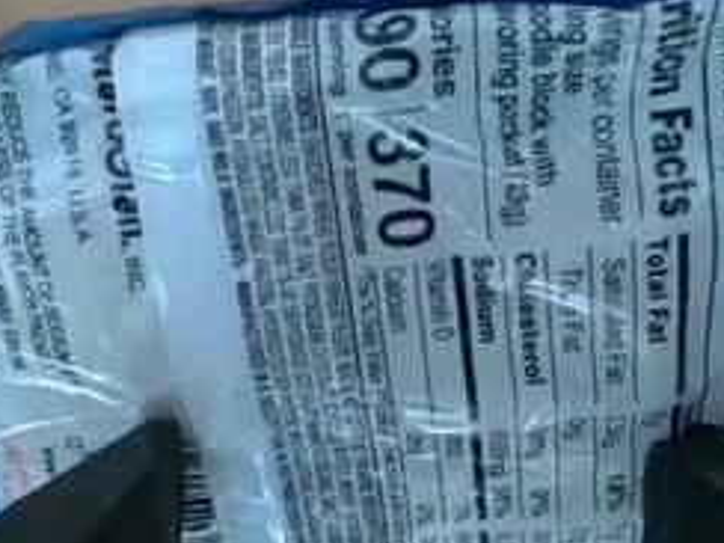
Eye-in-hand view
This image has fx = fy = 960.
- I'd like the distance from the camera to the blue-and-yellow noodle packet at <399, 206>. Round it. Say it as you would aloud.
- nine centimetres
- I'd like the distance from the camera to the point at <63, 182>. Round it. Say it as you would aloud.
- nine centimetres
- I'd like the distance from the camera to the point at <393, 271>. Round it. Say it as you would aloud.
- nine centimetres
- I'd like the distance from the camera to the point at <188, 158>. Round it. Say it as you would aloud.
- nine centimetres
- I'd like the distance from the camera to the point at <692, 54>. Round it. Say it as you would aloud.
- eight centimetres
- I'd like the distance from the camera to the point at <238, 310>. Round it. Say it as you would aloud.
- nine centimetres
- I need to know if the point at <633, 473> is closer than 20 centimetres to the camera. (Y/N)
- Y
